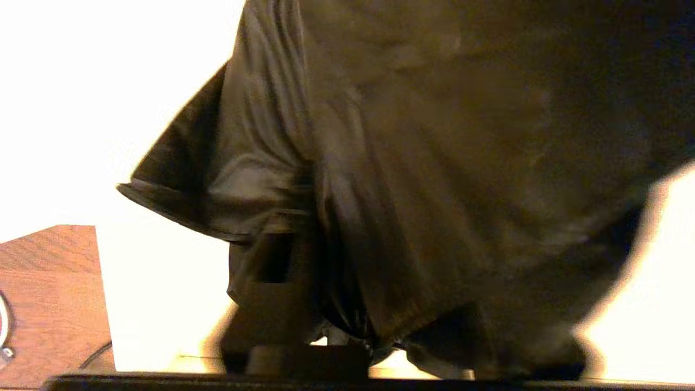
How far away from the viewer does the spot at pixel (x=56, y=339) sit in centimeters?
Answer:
67.6 centimeters.
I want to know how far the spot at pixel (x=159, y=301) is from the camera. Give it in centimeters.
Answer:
25.6 centimeters.
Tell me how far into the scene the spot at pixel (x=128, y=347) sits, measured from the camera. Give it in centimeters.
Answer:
25.8 centimeters.
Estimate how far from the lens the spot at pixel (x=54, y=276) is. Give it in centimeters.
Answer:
64.9 centimeters.
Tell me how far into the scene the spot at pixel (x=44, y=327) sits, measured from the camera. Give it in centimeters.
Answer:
67.2 centimeters.
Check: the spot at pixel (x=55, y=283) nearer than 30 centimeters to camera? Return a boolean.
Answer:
False
